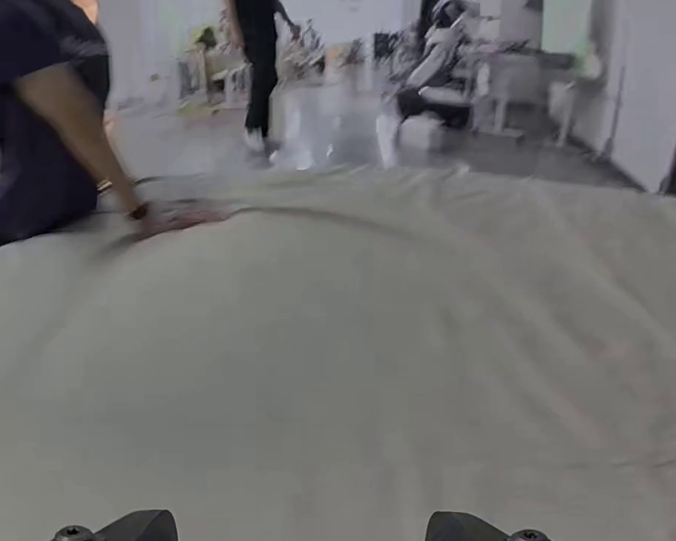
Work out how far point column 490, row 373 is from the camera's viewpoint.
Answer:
40.4 centimeters
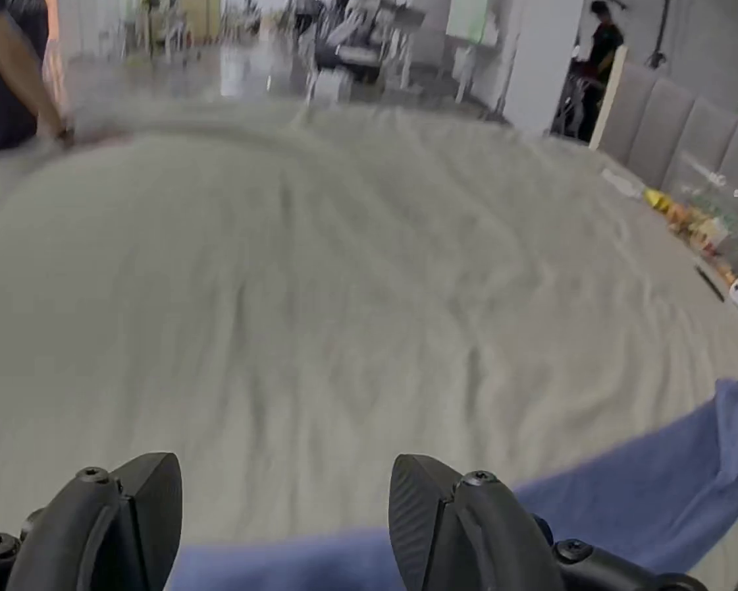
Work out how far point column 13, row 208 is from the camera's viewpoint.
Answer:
36.7 centimeters
